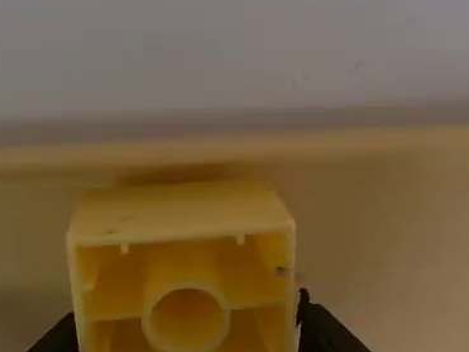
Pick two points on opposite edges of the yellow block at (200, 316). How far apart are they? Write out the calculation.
Physical size ≈ 3.2 cm
Edge pixels: (76, 319), (294, 315)
Size in the image = √((294 - 76)² + (319 - 315)²) = 218 px
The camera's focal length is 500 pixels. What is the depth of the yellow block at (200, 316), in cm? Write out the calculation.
Depth = focal length × physical size / size in the image = 500 × 3.2 / 218 = 7.3 cm
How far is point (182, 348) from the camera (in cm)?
7.1
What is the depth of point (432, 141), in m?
0.095
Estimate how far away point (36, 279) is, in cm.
9.5
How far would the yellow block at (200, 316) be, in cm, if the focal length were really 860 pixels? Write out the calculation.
Depth = focal length × physical size / size in the image = 860 × 3.2 / 218 = 12.6 cm
